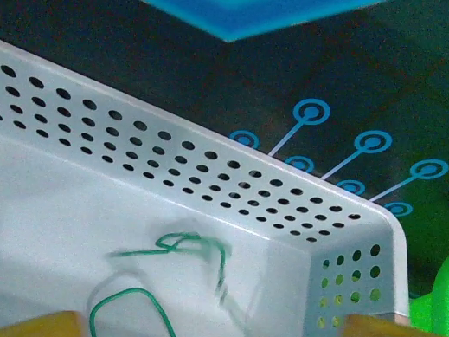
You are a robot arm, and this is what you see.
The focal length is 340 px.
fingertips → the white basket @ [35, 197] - 18 cm
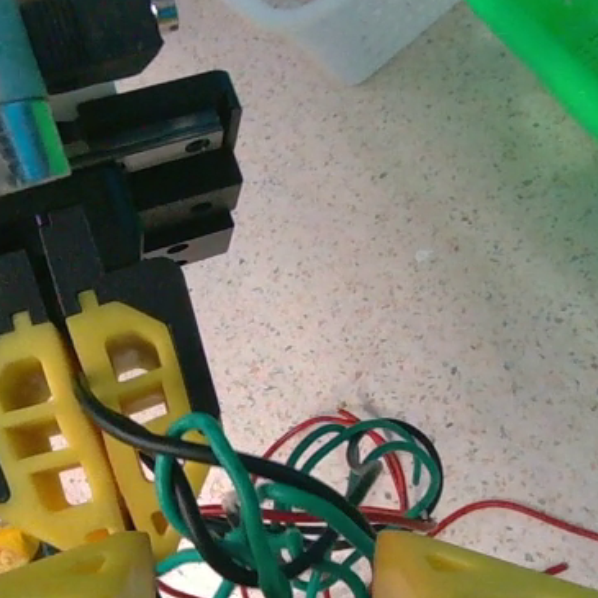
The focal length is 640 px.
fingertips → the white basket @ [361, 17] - 34 cm
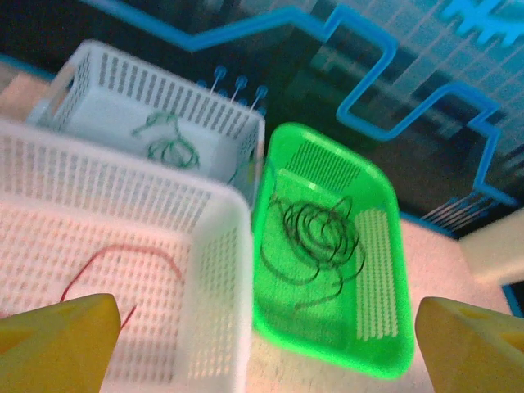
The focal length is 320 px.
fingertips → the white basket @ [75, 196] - 38 cm
